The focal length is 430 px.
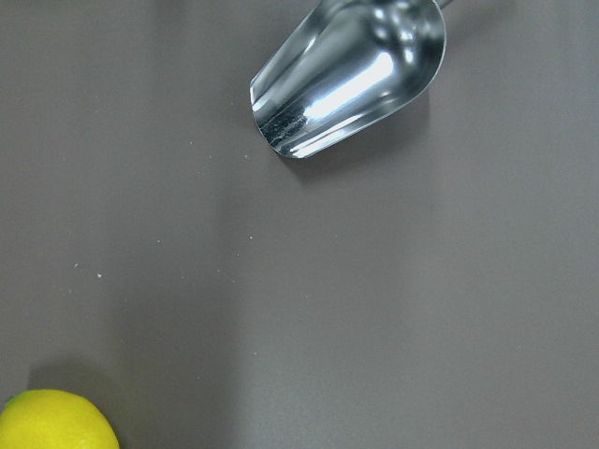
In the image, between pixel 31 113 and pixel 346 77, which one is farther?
pixel 31 113

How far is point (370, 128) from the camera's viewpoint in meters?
0.343

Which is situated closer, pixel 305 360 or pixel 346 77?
pixel 346 77

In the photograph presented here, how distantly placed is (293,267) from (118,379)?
0.158 m

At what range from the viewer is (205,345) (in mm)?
331

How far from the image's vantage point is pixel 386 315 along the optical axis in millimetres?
334

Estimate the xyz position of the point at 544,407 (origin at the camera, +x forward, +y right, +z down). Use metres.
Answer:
(0.331, 0.188, 0.142)

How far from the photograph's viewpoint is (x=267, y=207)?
1.111ft

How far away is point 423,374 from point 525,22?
29.3 cm

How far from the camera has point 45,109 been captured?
1.118ft

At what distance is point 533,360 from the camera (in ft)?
1.093

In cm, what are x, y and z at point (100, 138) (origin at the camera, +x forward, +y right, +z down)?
(34.0, -15.7, -6.6)

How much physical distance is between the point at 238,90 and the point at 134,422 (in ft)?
0.882

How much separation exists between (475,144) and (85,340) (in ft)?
1.116

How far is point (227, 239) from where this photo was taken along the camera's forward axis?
33.7cm

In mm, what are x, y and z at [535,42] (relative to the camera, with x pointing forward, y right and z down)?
(348, 191, -146)

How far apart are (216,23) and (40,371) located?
304 mm

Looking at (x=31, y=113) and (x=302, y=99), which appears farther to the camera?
(x=31, y=113)

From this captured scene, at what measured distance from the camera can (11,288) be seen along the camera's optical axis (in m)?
0.332

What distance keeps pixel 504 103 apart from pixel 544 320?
0.571 ft

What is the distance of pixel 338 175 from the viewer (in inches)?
13.40
